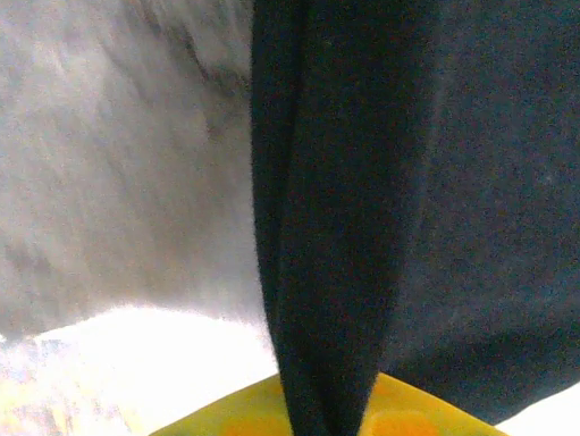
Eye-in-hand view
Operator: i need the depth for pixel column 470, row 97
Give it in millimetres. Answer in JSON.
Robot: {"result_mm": 127}
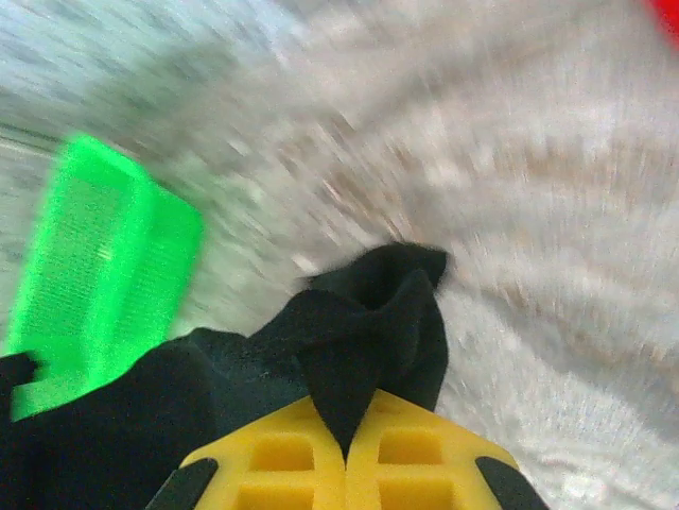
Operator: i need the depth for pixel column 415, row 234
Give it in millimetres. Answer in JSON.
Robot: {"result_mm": 338}
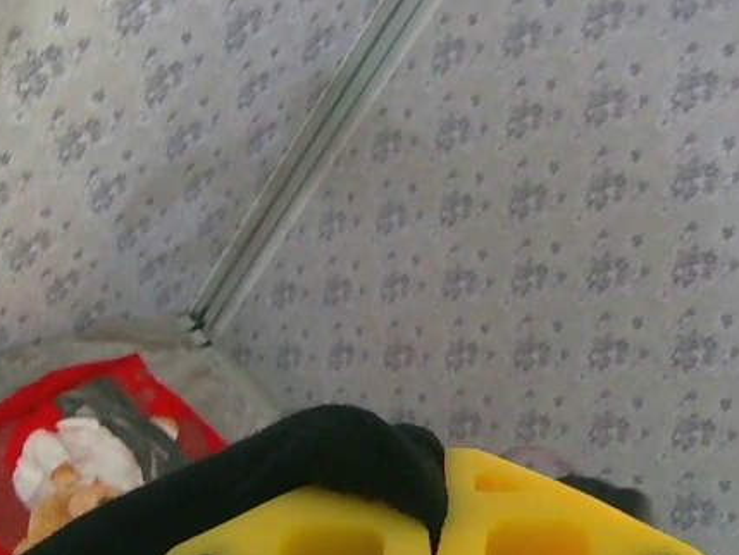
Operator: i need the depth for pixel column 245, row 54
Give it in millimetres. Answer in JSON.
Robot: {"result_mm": 648}
